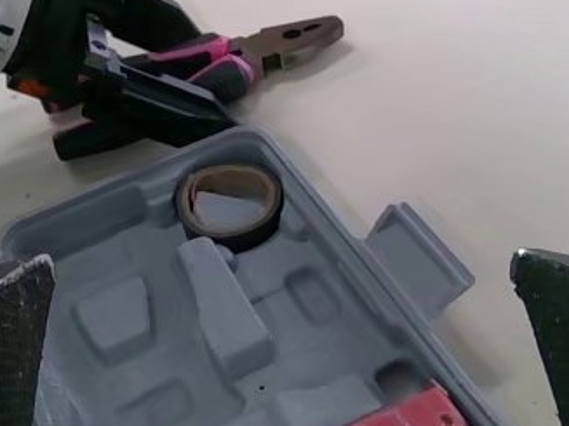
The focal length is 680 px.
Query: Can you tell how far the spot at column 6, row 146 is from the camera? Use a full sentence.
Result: The estimated depth of the spot at column 6, row 146 from the camera is 32.2 cm.
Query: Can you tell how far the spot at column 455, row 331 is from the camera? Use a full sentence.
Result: The estimated depth of the spot at column 455, row 331 from the camera is 23.0 cm.
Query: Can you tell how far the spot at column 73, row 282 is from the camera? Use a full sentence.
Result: The estimated depth of the spot at column 73, row 282 from the camera is 25.7 cm.
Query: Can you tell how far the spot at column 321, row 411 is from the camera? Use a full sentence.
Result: The estimated depth of the spot at column 321, row 411 from the camera is 20.5 cm.
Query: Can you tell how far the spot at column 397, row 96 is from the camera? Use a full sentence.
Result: The estimated depth of the spot at column 397, row 96 from the camera is 31.7 cm.
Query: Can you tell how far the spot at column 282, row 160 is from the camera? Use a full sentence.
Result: The estimated depth of the spot at column 282, row 160 from the camera is 27.5 cm.
